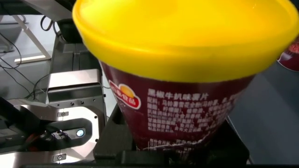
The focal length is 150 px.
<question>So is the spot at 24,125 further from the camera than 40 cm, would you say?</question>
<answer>No</answer>
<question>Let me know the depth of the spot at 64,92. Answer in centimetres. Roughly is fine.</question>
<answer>40 cm, roughly.</answer>
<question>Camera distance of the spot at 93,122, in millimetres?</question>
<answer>372 mm.</answer>
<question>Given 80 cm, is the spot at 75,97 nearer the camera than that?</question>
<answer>Yes</answer>
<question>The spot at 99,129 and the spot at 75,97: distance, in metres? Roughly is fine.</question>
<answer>Roughly 0.11 m.</answer>
